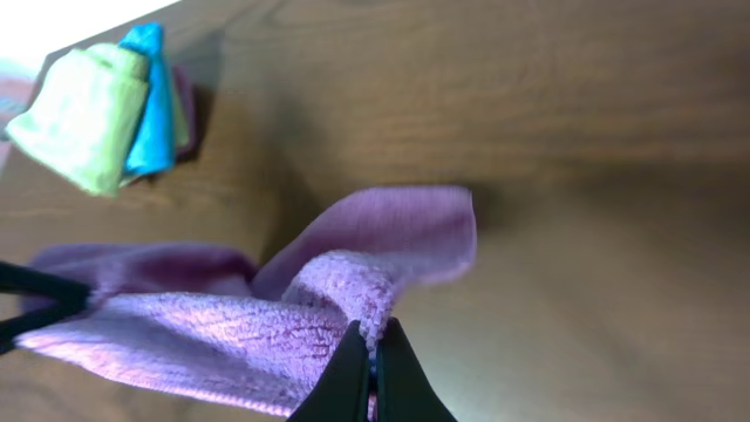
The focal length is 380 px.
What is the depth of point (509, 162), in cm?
30.5
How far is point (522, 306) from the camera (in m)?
0.271
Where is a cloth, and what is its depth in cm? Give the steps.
Pixel: (74, 130)
Endpoints: (54, 169), (128, 51)
Apparent size = √((128 − 54)² + (169 − 51)²) = 139 px
Physical size ≈ 16.4 cm
Depth = focal length × physical size / apparent size = 380 × 16.4 / 139 = 44.8 cm
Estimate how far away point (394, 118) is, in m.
0.364
